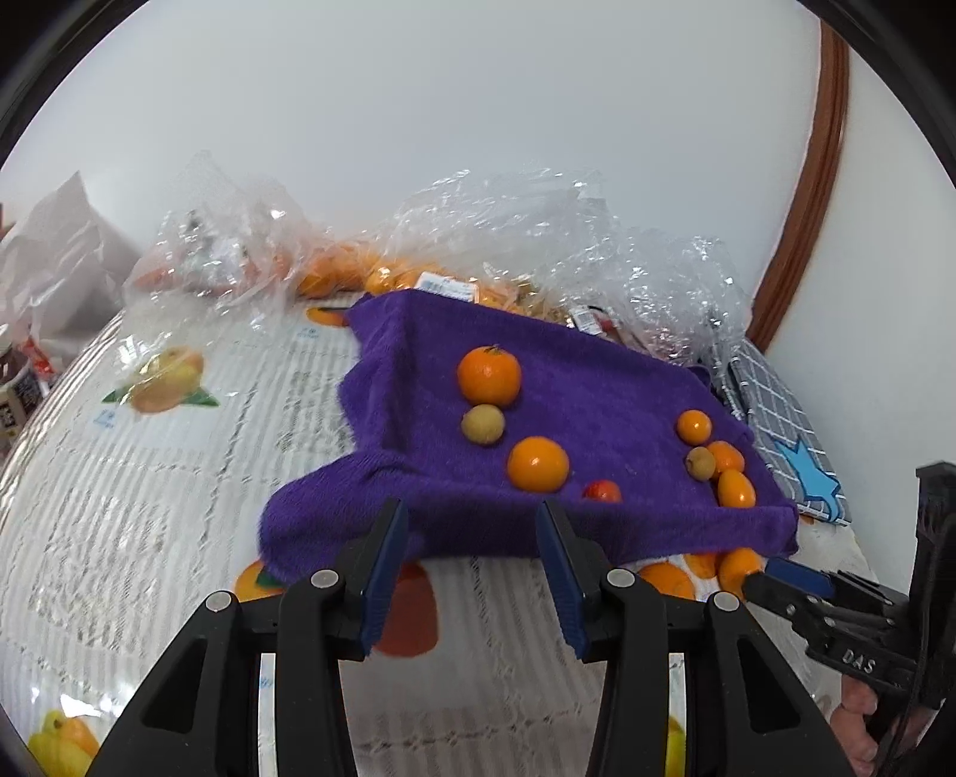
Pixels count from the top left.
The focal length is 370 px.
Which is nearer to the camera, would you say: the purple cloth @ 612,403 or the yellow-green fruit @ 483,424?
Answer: The yellow-green fruit
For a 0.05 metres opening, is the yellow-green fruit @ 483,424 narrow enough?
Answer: Yes
